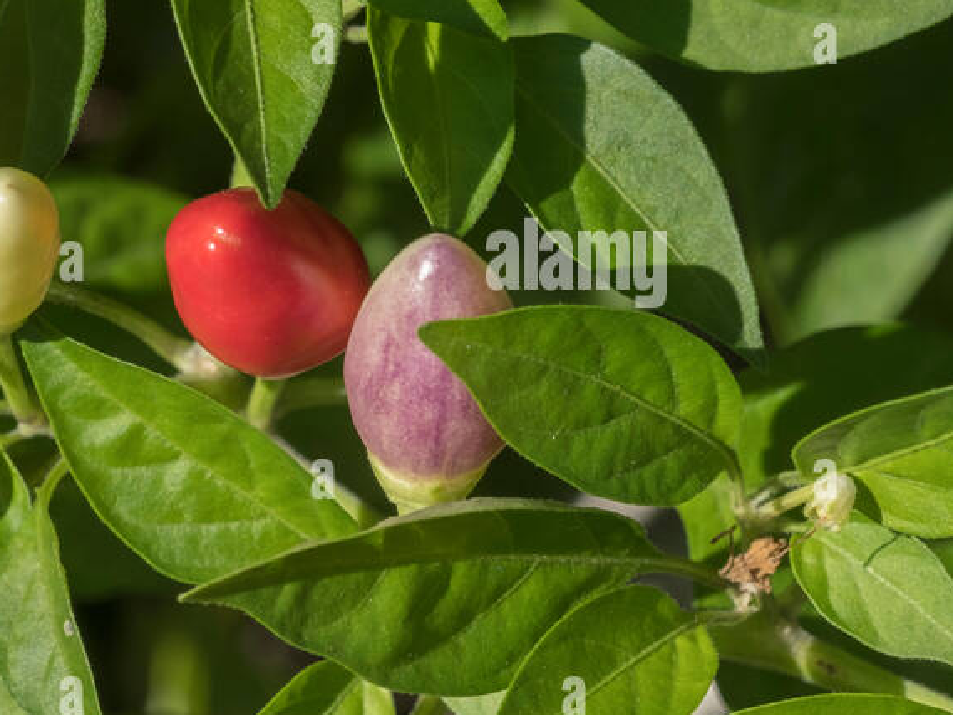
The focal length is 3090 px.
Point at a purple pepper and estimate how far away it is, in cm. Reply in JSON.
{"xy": [416, 379], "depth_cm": 26.8}
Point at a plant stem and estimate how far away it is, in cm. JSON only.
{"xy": [818, 662], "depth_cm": 30.0}
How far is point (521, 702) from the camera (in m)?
0.267
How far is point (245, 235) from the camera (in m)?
0.284
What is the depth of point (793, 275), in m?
0.360
